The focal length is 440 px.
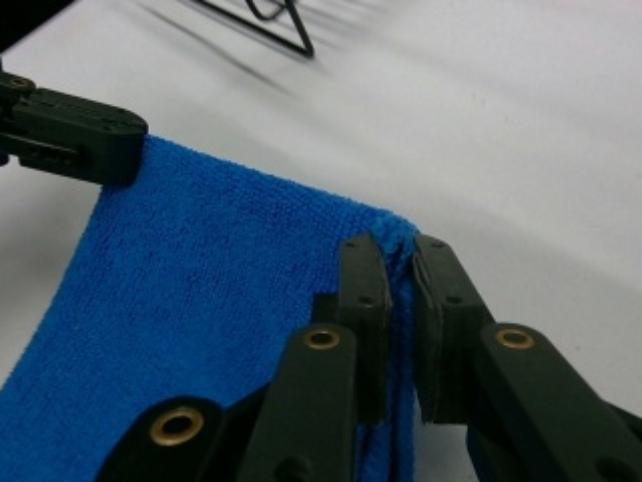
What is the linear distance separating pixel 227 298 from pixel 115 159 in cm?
6.6

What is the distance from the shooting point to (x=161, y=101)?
283mm

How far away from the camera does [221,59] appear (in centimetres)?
28.6

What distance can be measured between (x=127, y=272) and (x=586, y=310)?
0.163 meters

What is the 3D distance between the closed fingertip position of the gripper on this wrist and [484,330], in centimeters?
4.3

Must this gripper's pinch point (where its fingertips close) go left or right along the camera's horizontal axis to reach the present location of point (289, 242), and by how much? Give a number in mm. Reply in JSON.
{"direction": "left", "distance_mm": 26}

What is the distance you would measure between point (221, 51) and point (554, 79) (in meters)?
0.205

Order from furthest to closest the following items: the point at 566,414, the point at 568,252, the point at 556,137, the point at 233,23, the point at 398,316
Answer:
the point at 233,23
the point at 556,137
the point at 568,252
the point at 398,316
the point at 566,414

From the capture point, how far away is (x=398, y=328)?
0.310ft

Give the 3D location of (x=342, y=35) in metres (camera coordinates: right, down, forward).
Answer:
(0.013, -0.123, 0.259)

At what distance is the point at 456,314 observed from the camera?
0.074 metres

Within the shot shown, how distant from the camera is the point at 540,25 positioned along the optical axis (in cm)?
21.1

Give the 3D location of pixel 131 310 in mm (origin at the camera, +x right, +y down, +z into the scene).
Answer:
(-68, 25, 162)

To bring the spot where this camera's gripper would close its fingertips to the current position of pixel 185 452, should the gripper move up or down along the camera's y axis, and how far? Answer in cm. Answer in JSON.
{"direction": "down", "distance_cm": 1.7}

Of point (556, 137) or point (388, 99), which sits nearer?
point (556, 137)

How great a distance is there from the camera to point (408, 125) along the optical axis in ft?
0.674

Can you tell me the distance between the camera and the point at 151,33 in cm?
33.4

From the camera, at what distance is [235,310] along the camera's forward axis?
0.145 m

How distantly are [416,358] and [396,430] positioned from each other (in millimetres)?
15

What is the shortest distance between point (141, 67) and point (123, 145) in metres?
0.183

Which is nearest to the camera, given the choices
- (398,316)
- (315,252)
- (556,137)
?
(398,316)

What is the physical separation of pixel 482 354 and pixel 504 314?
0.088m

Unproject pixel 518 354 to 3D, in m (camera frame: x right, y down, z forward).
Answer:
(0.030, 0.017, 0.064)

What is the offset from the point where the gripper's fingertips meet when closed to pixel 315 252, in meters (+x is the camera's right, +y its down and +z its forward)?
(-0.018, -0.005, 0.016)

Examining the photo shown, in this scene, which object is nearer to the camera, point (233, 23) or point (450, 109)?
point (450, 109)

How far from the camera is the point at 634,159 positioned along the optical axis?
15.9 cm

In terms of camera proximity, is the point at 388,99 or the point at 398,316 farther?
the point at 388,99
